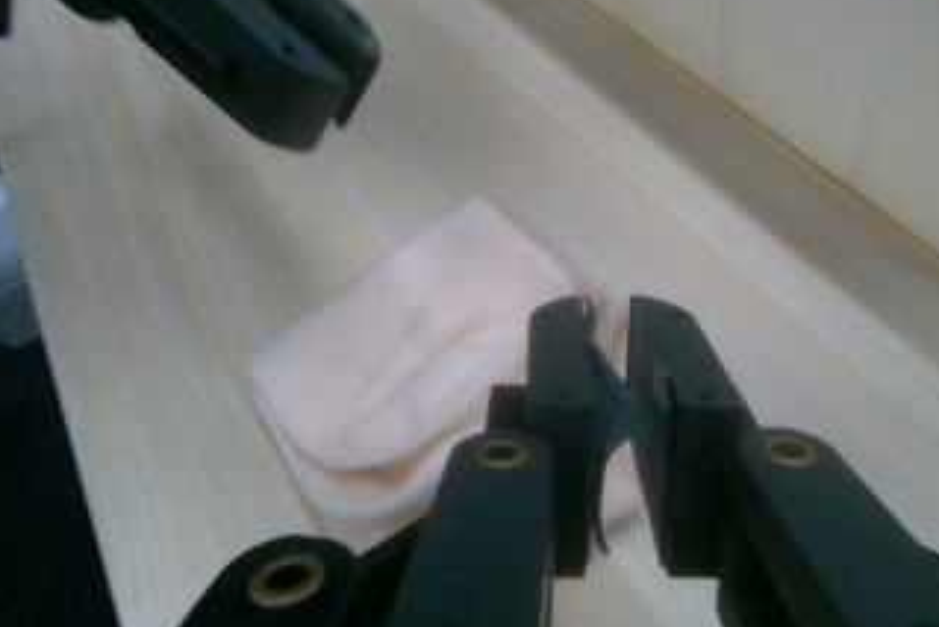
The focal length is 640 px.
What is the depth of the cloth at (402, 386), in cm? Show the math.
Physical size ≈ 9.6 cm
Endpoints: (290, 469), (563, 269)
Size in pixels = √((563 - 290)² + (469 - 269)²) = 338 px
Distance from the camera = focal length · physical size / size in pixels = 640 · 9.6 / 338 = 18.2 cm
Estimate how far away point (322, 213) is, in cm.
22.8
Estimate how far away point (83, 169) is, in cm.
26.1
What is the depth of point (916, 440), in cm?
15.6
